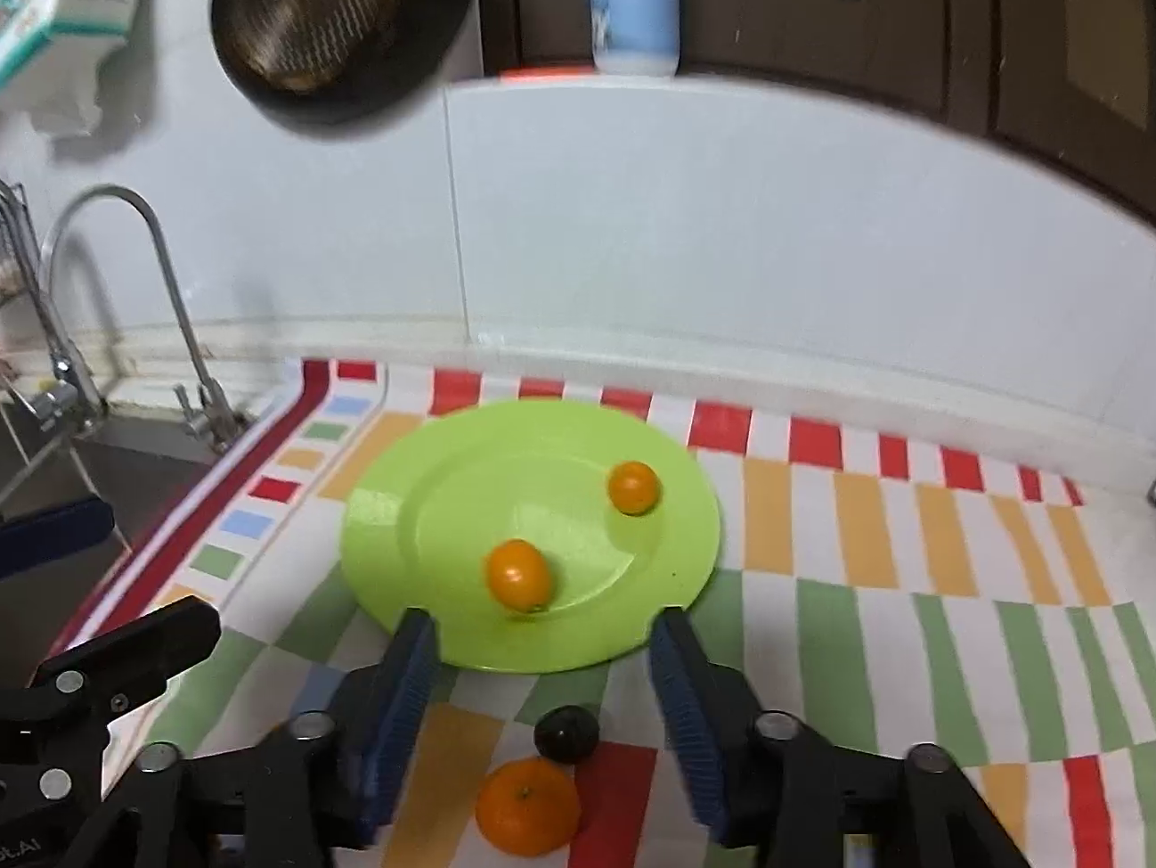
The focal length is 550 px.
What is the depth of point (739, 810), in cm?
6.3
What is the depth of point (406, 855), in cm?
18.1
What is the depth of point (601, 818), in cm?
19.4
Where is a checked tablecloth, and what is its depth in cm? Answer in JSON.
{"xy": [927, 565], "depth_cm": 28.2}
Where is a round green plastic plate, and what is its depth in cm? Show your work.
Position in the image: (402, 520)
Edge pixels: (340, 530), (722, 542)
Size in the image = √((722 - 340)² + (542 - 530)²) = 382 px
Real size ≈ 21.5 cm
Distance = focal length × real size / size in the image = 550 × 21.5 / 382 = 31.0 cm
